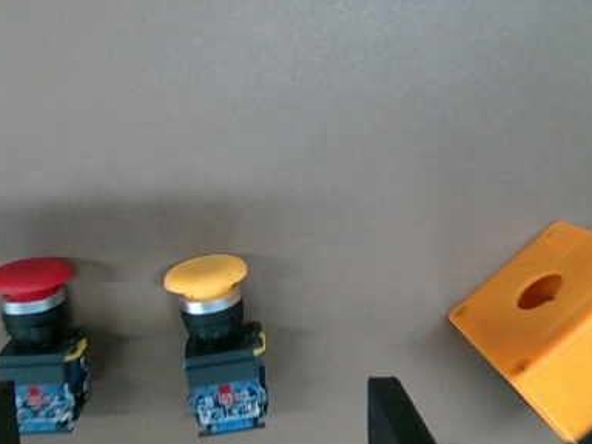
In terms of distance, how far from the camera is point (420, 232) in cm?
30.0

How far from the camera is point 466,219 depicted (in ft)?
0.98

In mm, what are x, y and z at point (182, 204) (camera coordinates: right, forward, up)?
(-56, 288, 9)

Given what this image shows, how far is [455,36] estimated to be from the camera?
28.3 centimetres

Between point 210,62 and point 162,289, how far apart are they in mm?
114

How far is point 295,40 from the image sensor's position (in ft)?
0.91

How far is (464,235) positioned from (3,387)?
22.5cm

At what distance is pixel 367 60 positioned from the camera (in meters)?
0.28

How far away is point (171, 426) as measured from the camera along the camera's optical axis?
31.0 cm

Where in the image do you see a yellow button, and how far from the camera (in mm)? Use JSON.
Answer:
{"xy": [216, 333], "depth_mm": 273}

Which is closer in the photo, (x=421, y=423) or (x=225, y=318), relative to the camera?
(x=421, y=423)

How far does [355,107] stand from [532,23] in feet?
0.30

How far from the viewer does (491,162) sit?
296mm

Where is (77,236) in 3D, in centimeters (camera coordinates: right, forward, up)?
(-10.8, 28.7, -0.7)

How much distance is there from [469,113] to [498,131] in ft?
0.06

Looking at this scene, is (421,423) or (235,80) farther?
(235,80)

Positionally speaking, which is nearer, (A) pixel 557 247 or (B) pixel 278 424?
(A) pixel 557 247

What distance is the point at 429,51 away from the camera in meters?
0.28
